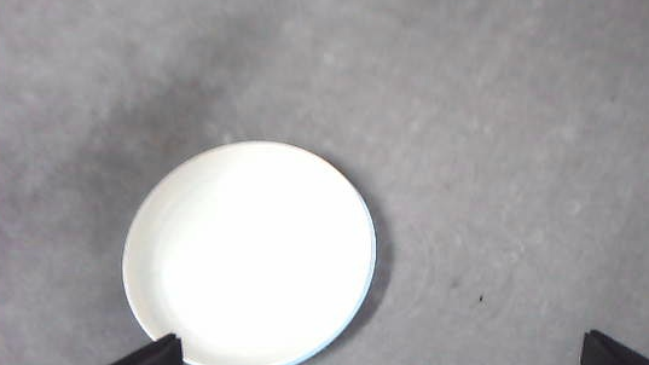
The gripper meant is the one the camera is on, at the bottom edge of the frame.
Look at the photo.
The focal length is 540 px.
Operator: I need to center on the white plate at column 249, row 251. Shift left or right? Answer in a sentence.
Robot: To line up with the white plate at column 249, row 251, the gripper must shift left.
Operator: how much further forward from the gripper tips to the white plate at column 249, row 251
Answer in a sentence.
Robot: The white plate at column 249, row 251 lies ahead of the gripper tips, along the gripper axis, by 33.1 cm.
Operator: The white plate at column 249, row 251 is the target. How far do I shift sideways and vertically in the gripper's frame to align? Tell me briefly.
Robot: You'd move 11.6 cm left and 12.7 cm down.
